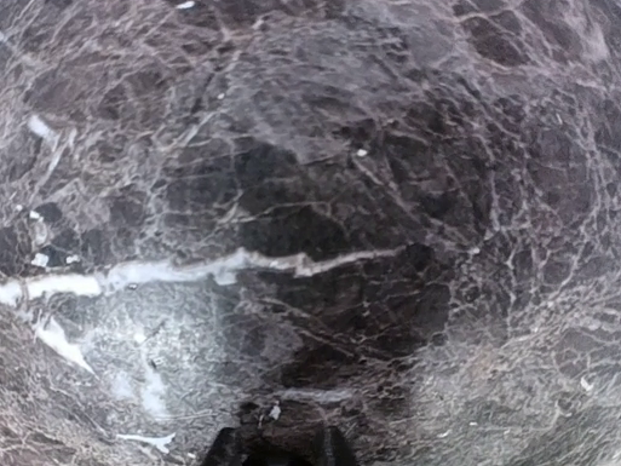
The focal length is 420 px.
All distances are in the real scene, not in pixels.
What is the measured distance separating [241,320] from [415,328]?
39 mm

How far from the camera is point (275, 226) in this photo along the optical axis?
0.285ft

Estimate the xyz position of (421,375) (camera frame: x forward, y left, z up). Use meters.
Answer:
(0.092, -0.027, -0.034)

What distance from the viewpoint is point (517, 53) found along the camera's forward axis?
8.0 centimetres

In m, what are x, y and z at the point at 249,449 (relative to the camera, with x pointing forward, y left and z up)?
(0.097, 0.015, -0.056)

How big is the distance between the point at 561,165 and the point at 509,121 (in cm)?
1.7

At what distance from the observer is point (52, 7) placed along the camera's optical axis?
7.8 centimetres

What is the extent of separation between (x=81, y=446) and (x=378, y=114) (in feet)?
0.396

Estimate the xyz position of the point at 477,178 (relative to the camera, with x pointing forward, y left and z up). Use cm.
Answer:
(8.5, -3.6, 1.2)

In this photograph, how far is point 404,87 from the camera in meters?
0.082

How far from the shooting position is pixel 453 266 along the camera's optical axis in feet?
0.288

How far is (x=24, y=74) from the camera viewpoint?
0.081 meters

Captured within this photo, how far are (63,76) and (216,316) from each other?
6.8 cm

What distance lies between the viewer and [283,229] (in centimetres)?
8.7

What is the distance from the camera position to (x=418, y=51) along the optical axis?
80 mm

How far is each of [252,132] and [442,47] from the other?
45 millimetres

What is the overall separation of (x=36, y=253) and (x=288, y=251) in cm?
6.4

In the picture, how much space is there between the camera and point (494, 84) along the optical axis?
0.081 meters
